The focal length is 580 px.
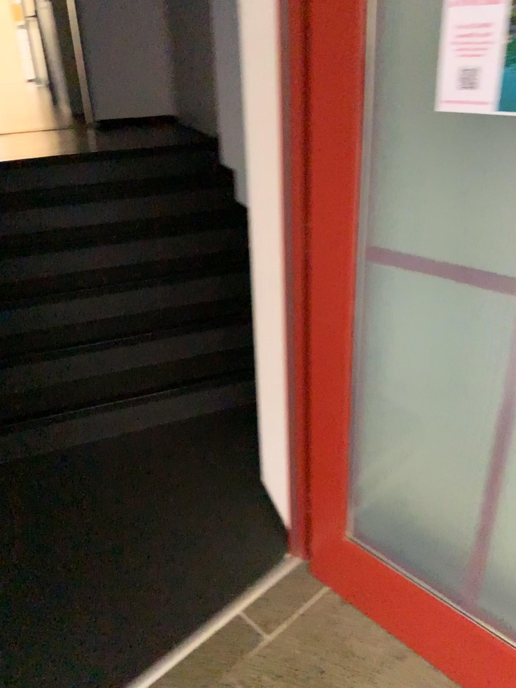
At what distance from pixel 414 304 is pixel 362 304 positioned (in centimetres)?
13

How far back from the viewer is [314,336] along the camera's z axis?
5.03 ft

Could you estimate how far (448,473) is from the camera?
1.38 meters

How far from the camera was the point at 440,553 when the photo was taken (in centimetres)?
149

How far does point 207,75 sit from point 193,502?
282 cm

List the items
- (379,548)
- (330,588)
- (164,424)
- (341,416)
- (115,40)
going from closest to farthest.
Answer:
(341,416) → (379,548) → (330,588) → (164,424) → (115,40)

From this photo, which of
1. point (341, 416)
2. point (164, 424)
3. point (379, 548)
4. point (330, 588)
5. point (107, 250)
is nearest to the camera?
point (341, 416)

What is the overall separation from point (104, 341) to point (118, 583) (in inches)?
47.9

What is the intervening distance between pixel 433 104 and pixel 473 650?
133cm

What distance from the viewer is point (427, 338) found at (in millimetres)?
1317

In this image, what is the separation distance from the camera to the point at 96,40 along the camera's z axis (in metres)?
4.16

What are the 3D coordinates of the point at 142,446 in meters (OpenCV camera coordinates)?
(-0.50, 0.48, 2.50)

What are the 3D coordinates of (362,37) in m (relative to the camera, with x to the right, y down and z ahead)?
(0.20, -0.57, 1.09)

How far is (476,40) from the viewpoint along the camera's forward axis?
965mm

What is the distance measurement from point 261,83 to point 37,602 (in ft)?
5.51

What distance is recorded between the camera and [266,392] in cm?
202

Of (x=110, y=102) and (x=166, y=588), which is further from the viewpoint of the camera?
(x=110, y=102)

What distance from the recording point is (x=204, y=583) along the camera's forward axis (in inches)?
72.5

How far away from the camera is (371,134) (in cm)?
121

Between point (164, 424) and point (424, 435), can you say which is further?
point (164, 424)

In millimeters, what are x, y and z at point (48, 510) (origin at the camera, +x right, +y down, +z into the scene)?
(-783, 654, 2162)

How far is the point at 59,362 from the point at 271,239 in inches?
56.4
